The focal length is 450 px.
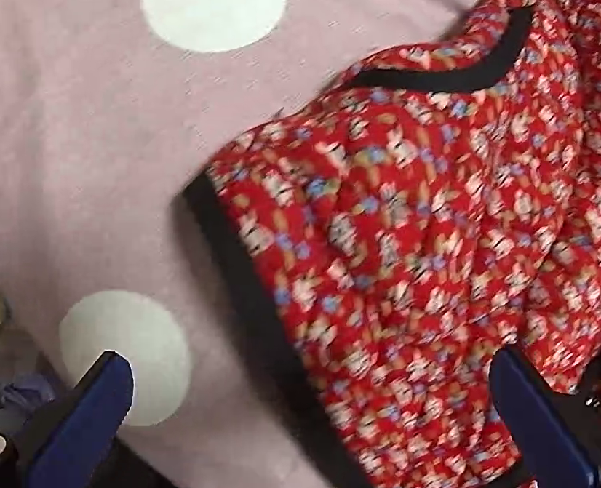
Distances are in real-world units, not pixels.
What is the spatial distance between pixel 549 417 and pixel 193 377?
0.165 m

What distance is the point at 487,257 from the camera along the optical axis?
0.209 meters

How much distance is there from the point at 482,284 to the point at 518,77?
115 millimetres

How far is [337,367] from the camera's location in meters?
0.185

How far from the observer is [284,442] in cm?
20.8

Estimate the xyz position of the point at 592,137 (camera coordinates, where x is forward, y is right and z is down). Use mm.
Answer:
(221, 175, -62)

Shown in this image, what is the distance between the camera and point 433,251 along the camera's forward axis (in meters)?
0.189

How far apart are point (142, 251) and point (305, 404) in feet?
0.337

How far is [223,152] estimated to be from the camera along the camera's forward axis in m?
0.193

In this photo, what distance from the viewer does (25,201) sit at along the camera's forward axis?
7.65 inches

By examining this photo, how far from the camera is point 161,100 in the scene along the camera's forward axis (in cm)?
20.4

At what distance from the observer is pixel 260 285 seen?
0.591 ft

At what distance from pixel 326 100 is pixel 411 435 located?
168 mm

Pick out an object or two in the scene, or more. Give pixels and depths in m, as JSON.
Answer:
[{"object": "red floral padded jacket", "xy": [495, 206], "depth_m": 0.210}]

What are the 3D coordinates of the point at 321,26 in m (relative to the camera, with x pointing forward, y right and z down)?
(0.218, 0.011, -0.116)
